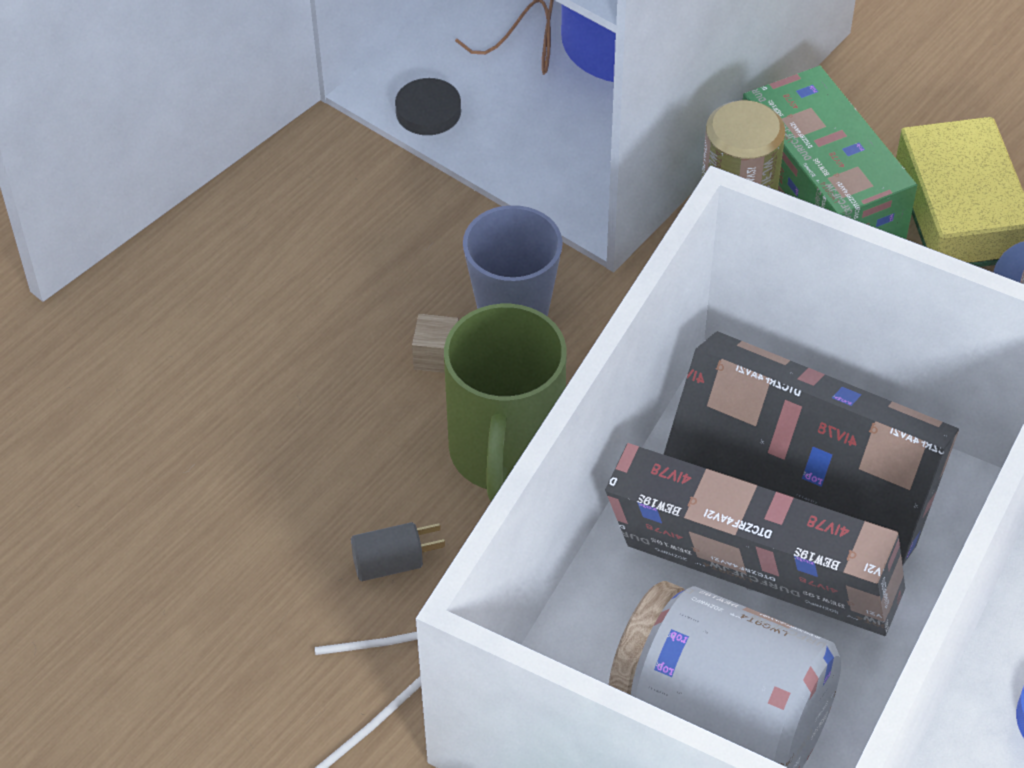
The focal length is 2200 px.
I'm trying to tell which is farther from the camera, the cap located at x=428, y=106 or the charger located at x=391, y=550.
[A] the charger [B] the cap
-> B
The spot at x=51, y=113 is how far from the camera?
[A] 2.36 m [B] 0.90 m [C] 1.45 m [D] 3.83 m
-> C
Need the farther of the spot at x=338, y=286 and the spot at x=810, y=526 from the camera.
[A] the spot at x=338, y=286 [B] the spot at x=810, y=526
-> A
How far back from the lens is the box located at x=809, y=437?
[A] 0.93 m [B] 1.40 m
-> B
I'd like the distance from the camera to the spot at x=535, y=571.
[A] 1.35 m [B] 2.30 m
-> A
